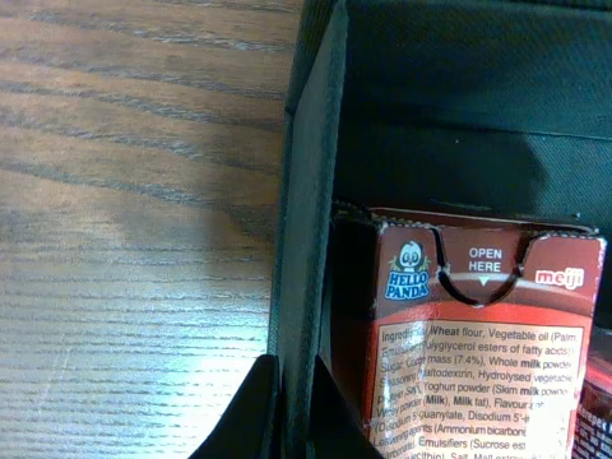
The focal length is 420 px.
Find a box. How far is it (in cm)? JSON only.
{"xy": [459, 332], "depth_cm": 9.7}
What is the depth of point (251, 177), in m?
0.134
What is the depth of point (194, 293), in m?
0.137
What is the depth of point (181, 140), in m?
0.132
